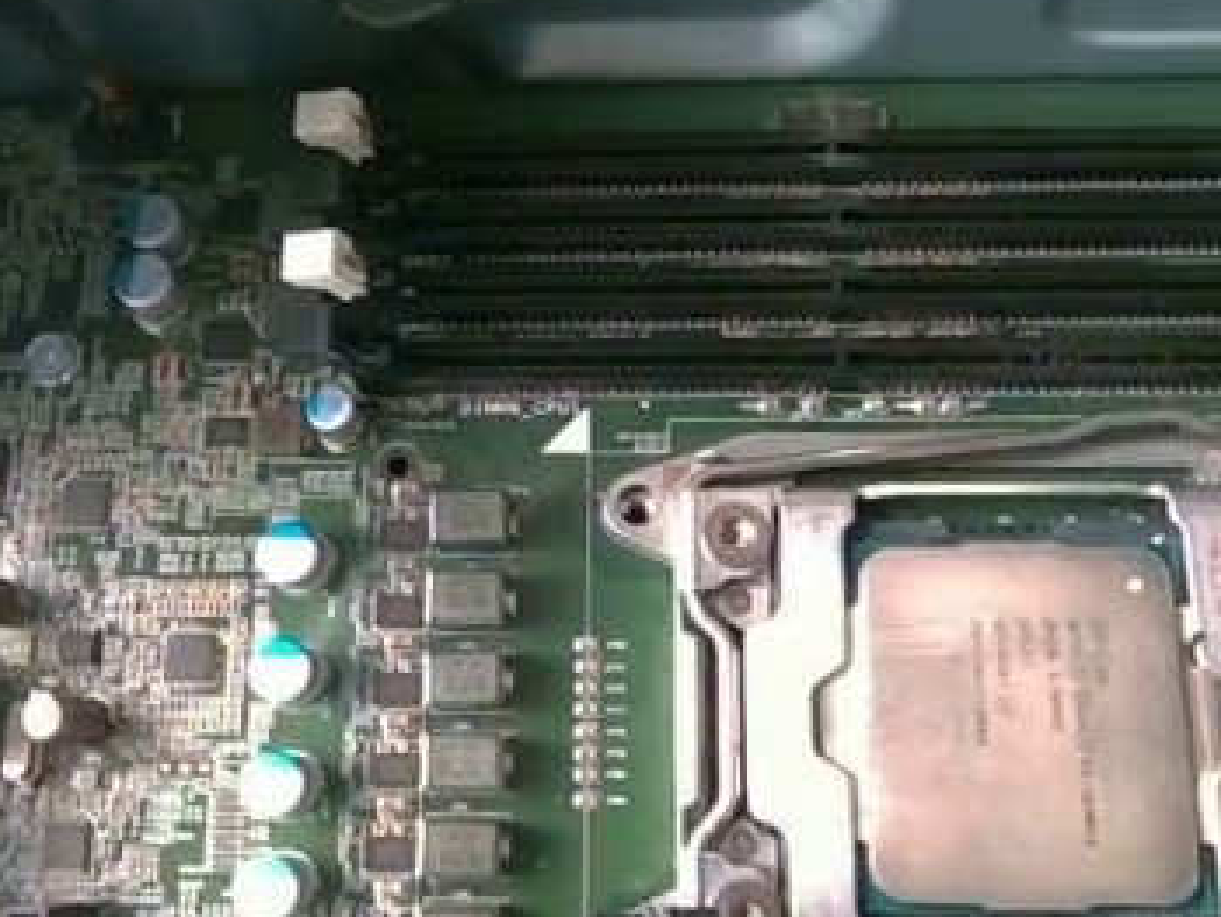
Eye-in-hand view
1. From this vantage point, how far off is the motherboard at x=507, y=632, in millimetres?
That's 180 millimetres.
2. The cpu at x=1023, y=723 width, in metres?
I'd estimate 0.044 metres.
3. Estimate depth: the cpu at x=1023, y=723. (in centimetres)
Somewhere near 16.6 centimetres.
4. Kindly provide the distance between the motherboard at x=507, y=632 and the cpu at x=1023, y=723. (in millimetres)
My estimate is 65 millimetres.
